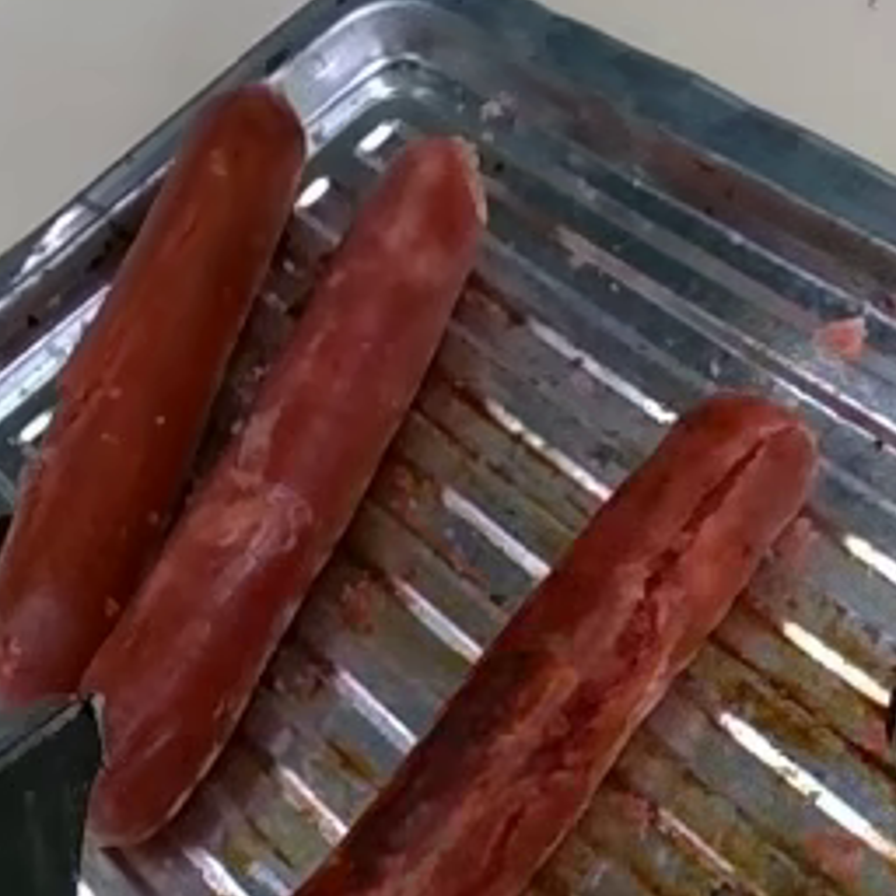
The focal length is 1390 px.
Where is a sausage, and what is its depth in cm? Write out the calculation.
Position in the image: (498, 764)
Edge pixels: (436, 730), (562, 835)
Span in pixels = √((562 − 436)² + (835 − 730)²) = 164 px
Real span ≈ 1.5 cm
Distance = focal length × real span / span in pixels = 1390 × 1.5 / 164 = 12.7 cm
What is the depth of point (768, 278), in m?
0.163
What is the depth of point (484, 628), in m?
0.151
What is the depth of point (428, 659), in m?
0.151
